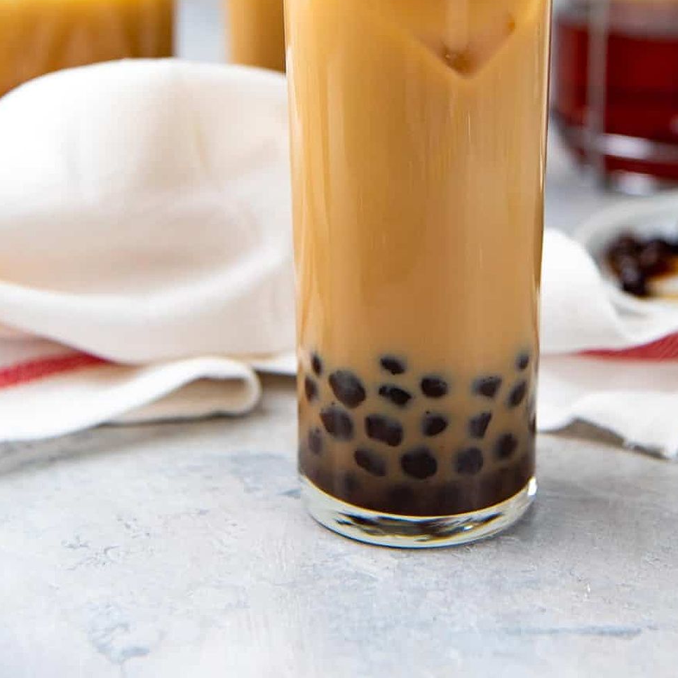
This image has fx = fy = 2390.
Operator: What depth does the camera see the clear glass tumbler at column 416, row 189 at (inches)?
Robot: around 22.6 inches
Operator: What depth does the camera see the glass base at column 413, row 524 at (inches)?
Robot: around 23.3 inches
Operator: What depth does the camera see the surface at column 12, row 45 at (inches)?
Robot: around 30.0 inches
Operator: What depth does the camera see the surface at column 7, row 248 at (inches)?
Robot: around 26.1 inches
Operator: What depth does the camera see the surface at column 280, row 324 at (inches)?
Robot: around 26.8 inches
